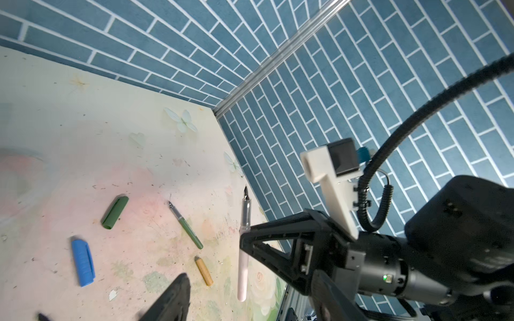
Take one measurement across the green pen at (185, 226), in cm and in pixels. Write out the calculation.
Physical span ≈ 12.3 cm
Opposite edges: (168, 201), (201, 248)
Span in the image = √((201 - 168)² + (248 - 201)²) = 57 px
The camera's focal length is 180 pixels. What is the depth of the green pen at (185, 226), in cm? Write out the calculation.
Depth = focal length · physical span / span in the image = 180 · 12.3 / 57 = 38.8 cm
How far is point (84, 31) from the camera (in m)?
0.325
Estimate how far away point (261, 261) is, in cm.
17.6
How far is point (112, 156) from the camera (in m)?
0.345
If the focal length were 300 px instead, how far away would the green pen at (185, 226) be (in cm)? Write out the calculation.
Depth = focal length · physical span / span in the image = 300 · 12.3 / 57 = 64.7 cm
